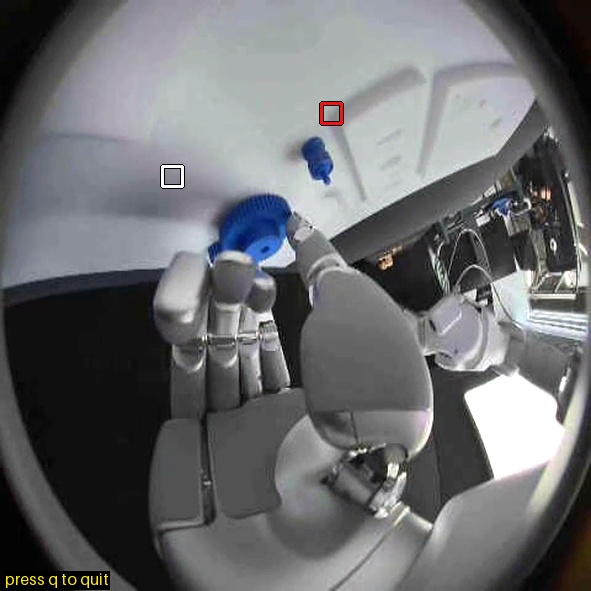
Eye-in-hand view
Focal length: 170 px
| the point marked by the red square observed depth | 2.5 inches |
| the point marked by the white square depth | 2.5 inches |
